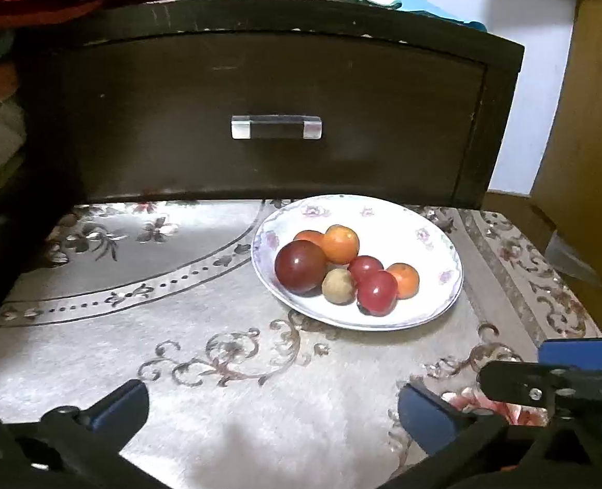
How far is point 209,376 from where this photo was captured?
0.811 feet

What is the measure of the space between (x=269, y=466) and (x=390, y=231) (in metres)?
0.253

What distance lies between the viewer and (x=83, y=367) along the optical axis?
236 mm

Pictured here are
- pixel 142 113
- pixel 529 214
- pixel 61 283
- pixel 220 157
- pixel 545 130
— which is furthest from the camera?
pixel 529 214

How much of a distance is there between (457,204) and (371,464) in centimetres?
35.5

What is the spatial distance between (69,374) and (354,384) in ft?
0.669

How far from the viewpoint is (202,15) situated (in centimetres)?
30.8

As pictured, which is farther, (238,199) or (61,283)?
(238,199)

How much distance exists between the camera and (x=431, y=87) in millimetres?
375

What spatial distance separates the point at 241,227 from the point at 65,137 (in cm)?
22.6

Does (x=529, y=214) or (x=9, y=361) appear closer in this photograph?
(x=9, y=361)

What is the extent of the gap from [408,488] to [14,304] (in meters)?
0.350

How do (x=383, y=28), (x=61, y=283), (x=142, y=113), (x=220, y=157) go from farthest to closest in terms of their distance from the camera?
(x=220, y=157) > (x=142, y=113) > (x=383, y=28) > (x=61, y=283)

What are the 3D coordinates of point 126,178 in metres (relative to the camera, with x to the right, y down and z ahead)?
(-0.194, -0.078, 0.400)

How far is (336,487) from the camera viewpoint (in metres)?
0.189

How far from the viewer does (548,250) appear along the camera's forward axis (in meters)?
0.842

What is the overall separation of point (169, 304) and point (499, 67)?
16.42 inches

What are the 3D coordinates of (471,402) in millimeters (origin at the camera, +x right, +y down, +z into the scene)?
(124, 108, 239)

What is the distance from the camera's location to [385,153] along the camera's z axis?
1.373 feet

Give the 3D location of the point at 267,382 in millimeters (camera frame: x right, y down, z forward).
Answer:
(-22, 93, 248)

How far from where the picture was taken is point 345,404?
238mm

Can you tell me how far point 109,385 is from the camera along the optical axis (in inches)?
9.01

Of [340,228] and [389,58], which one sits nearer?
[340,228]
